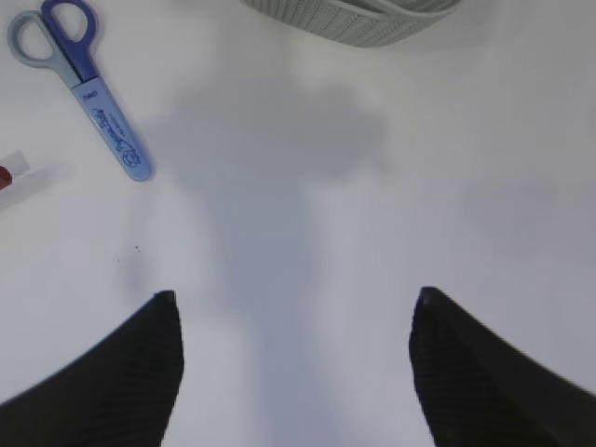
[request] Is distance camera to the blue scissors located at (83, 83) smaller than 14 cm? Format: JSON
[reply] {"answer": false}
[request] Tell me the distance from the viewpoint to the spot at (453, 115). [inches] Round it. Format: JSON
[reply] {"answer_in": 13}
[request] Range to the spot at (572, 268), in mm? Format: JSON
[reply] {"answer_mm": 351}
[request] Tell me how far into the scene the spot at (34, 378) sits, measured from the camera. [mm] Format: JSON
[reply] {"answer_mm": 283}
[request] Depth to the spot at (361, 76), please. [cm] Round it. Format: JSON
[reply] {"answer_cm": 32}
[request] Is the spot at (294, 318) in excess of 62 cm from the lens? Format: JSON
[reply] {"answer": false}
